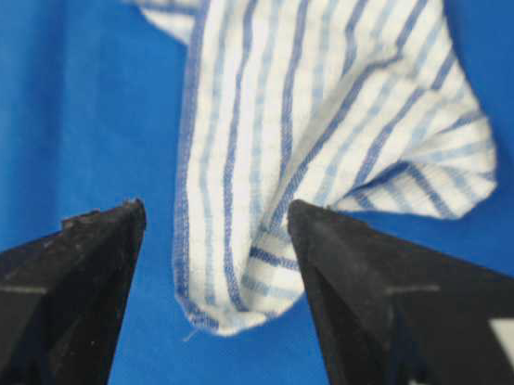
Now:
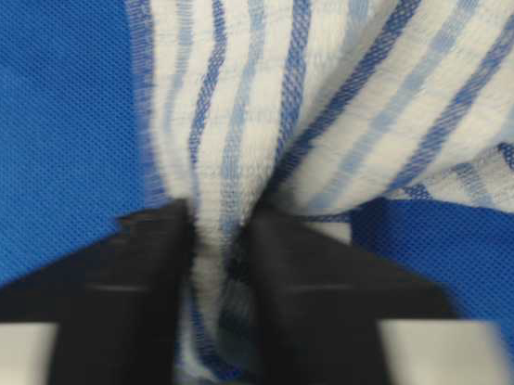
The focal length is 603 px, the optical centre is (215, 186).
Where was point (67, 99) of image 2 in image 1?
[151, 147]
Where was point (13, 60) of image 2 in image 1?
[119, 124]
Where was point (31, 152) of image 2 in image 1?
[127, 178]
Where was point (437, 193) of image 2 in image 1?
[378, 203]
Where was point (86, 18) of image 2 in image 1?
[165, 101]
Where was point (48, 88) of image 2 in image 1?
[140, 141]
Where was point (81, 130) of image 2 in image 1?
[159, 166]
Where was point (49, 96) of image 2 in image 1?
[141, 145]
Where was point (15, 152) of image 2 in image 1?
[118, 178]
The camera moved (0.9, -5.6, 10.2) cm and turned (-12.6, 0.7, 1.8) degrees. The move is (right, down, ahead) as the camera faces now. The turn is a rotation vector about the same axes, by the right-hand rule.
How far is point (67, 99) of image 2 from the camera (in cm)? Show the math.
Same point in image 1: (151, 147)
Lens distortion: small
Corrected for the turn = (151, 147) rotated by (12.6, -0.7, -1.8) degrees = (137, 12)
Shift in y = 12 - 99 = -87 px
Pixels from centre = 12 - 186 = -174 px
Depth = (focal length × move down - pixels from centre × move ahead) / shift = (603 × (-5.6) - (-174) × 10.2) / (-87) = (-3376.8 - (-1774.8)) / (-87) = -1602 / (-87) = 18.4 cm
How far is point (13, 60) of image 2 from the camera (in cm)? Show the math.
Same point in image 1: (119, 124)
Lens distortion: small
Corrected for the turn = (119, 124) rotated by (12.6, -0.7, -1.8) degrees = (102, -12)
Shift in x = 102 - 13 = 89 px
Pixels from centre = 102 - 215 = -113 px
Depth = (focal length × move right - pixels from centre × move ahead) / shift = (603 × 0.9 - (-113) × 10.2) / 89 = (542.7 - (-1152.6)) / 89 = 1695.3 / 89 = 19.0 cm
